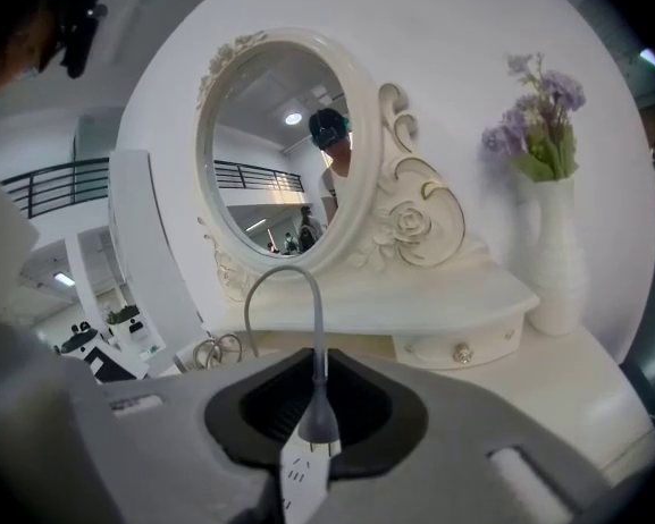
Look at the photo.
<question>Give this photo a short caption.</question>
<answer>Plug and power strip at a white vanity</answer>
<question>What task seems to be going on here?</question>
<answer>A grey plug is being inserted into or pulled out of a white power strip.</answer>
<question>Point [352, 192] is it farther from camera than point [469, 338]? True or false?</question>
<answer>True.</answer>
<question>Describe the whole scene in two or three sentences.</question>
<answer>A gripper holds a grey plug at a white power strip in front of an ornate white dressing table. The table has an oval mirror, a small drawer and a white vase of purple flowers beside it. Behind it is a bright indoor space with a black-railed upper level, and a person wearing headgear shows in the mirror.</answer>
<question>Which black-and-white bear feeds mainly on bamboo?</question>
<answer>The giant panda</answer>
